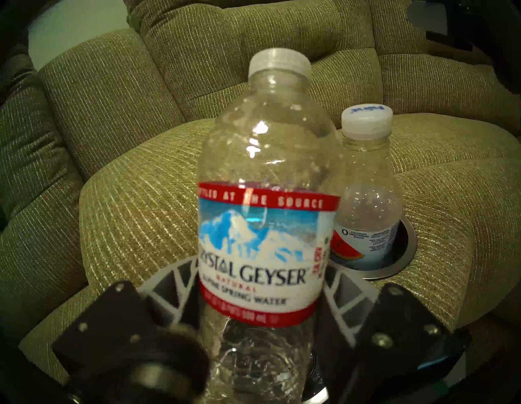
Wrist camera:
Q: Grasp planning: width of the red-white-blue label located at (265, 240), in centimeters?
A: Around 5.4 centimeters.
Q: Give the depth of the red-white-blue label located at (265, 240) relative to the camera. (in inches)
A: Around 2.7 inches.
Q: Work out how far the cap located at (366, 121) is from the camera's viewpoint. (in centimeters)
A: Around 12.2 centimeters.
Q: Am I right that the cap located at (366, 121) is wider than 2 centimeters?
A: Yes.
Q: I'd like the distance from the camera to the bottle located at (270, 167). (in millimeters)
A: Around 77 millimeters.
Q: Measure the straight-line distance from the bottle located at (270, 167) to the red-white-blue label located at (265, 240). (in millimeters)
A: Around 28 millimeters.
